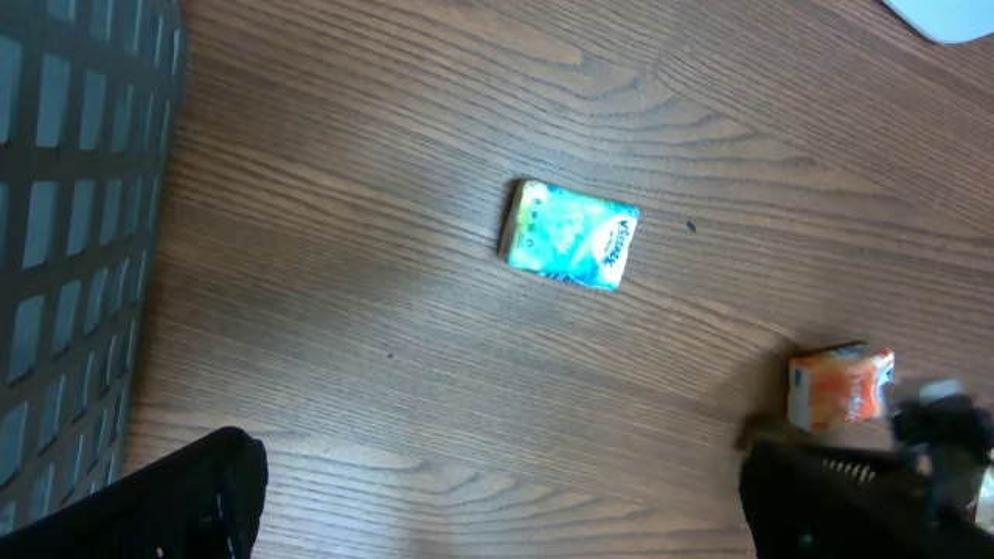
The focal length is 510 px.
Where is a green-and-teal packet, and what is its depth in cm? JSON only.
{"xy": [567, 227], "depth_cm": 29.8}
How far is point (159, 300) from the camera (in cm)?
29.2
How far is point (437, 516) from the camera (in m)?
0.351
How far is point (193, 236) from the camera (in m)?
0.289
